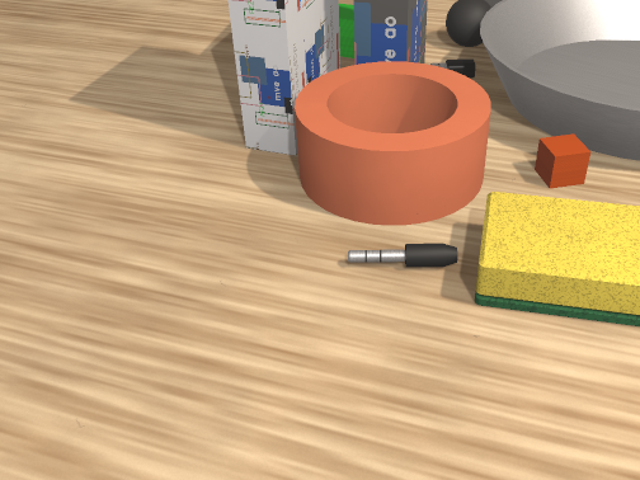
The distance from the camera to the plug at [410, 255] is 0.365 metres.
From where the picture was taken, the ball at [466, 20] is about 0.569 metres away.
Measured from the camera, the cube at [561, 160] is 0.414 metres away.
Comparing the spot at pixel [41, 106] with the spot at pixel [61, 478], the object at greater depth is the spot at pixel [41, 106].
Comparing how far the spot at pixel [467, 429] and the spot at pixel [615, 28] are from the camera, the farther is the spot at pixel [615, 28].
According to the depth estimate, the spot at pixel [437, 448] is 0.284 metres from the camera.
